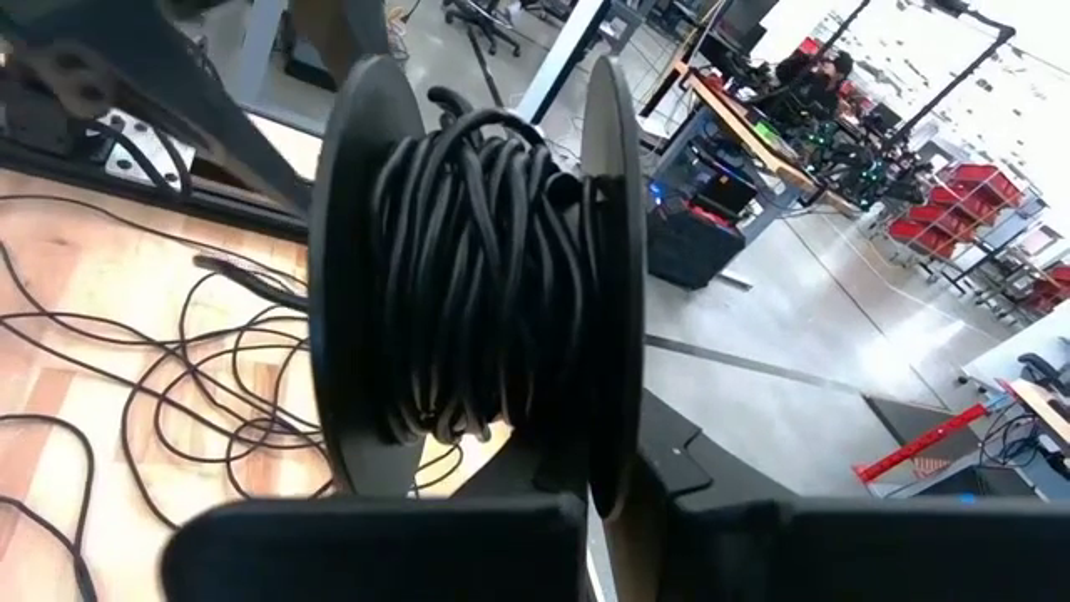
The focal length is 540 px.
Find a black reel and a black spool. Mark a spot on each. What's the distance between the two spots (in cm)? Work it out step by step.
Black reel: pixel (392, 400), depth: about 9.5 cm
Black spool: pixel (373, 452), depth: about 9.4 cm
Offset in the image plane: about 0.9 cm
Depth offset = 9.5 - 9.4 = 0.1 cm
Straight-line distance = sqrt(offset in the image plane^2 + depth offset^2) = sqrt(0.9^2 + 0.1^2) = 0.9 cm
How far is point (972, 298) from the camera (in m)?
4.83
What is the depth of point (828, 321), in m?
3.71
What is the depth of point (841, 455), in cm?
250.4
